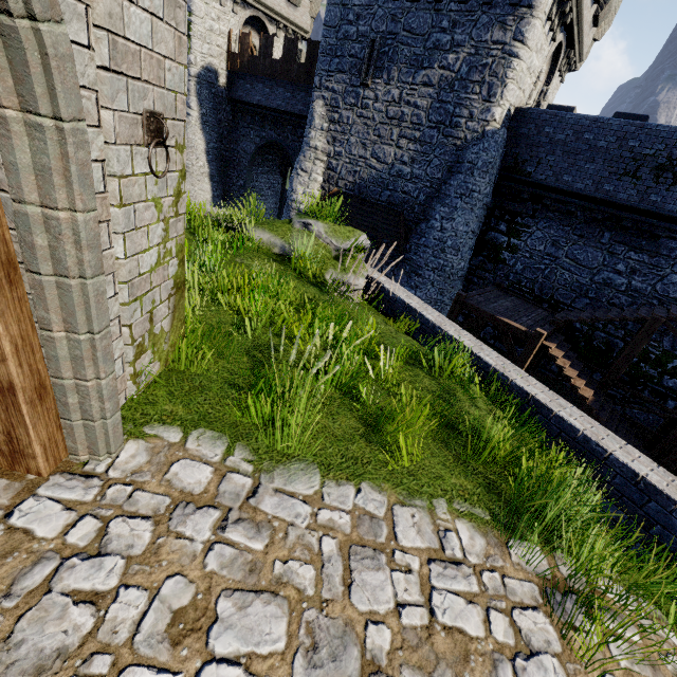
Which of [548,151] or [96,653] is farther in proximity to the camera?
[548,151]

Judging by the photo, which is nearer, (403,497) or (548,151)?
(403,497)

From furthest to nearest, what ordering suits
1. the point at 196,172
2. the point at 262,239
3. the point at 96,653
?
the point at 196,172 > the point at 262,239 > the point at 96,653

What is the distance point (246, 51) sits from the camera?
2217 cm

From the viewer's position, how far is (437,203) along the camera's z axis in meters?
15.6

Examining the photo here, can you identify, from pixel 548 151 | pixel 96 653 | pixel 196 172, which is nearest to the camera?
pixel 96 653

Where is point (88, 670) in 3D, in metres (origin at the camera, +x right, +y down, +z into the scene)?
(-1.22, 1.62, 1.65)

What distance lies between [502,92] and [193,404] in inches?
645

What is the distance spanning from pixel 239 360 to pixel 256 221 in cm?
488

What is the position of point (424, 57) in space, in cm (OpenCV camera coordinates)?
(367, -1195, 1441)

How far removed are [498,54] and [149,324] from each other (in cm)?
1663

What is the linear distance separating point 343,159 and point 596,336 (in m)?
14.7

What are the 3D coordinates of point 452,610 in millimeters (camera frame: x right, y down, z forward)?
(757, 1814, 2254)

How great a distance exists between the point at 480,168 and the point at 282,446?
50.3 ft

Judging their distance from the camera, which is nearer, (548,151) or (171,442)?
(171,442)

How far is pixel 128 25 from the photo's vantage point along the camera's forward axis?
1.99 meters

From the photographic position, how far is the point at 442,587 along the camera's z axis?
7.77 feet

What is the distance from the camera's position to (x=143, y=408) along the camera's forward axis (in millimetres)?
3031

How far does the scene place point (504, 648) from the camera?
214 centimetres

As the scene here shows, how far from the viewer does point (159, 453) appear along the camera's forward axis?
2721 millimetres

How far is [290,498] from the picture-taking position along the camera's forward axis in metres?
2.67

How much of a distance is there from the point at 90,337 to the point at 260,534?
67.5 inches

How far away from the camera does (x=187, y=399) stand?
3260 millimetres
